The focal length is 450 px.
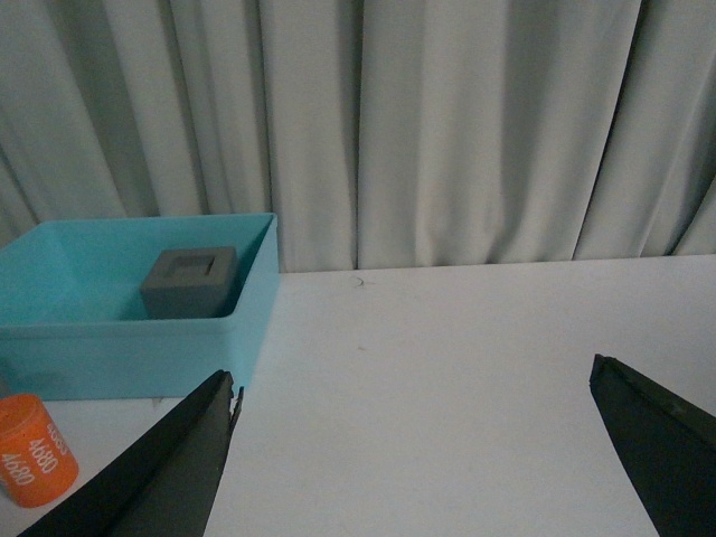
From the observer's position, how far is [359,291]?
615 mm

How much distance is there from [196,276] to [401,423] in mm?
270

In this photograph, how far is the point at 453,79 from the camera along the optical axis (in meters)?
0.523

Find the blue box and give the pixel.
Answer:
(122, 336)

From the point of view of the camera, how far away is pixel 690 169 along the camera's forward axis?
0.596m

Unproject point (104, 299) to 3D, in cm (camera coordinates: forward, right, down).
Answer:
(61.1, -35.1, 3.5)

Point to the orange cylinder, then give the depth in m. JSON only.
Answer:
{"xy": [30, 451], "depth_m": 0.332}

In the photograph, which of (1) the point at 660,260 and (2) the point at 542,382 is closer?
(2) the point at 542,382

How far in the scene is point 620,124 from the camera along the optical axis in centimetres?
54.9

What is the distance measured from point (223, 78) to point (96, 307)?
1.136ft

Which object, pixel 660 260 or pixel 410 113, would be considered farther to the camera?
pixel 660 260

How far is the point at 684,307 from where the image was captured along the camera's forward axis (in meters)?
0.569

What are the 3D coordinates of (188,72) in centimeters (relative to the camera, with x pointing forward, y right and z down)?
(49.8, -19.1, -22.7)

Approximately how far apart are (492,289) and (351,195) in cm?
23.3

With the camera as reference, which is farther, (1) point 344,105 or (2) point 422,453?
(1) point 344,105

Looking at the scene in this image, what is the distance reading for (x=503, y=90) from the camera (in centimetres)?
54.1

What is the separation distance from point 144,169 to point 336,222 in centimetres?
26.2

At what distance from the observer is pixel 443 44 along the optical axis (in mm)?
495

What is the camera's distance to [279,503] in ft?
1.167
